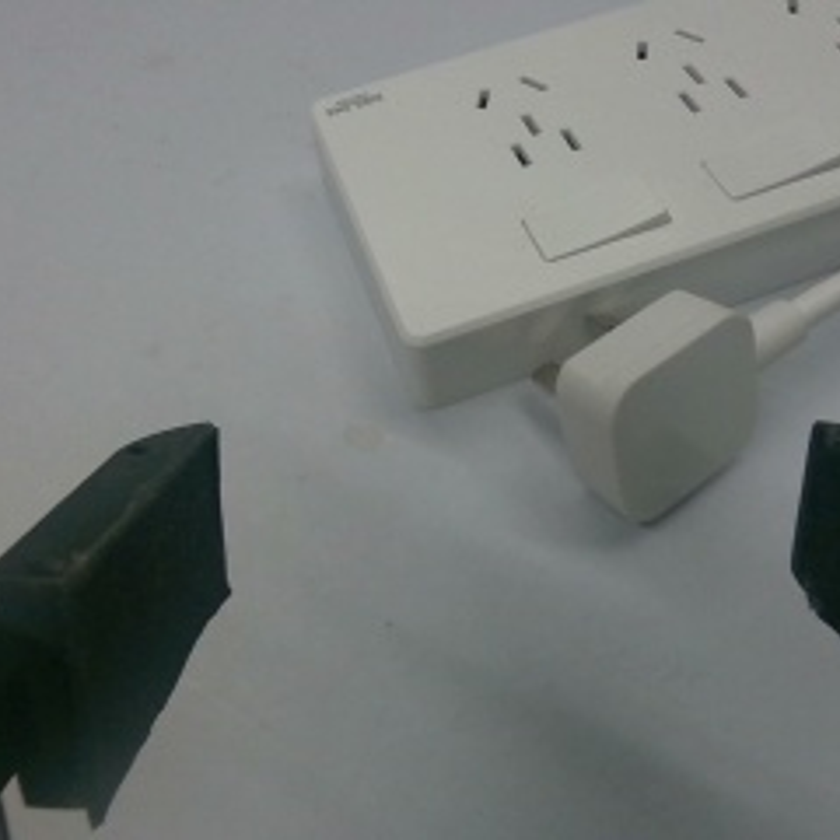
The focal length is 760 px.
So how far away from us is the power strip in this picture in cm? around 17.5 centimeters
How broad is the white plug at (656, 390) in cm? around 4.0 centimeters
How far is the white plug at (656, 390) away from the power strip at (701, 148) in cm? around 7.4 centimeters
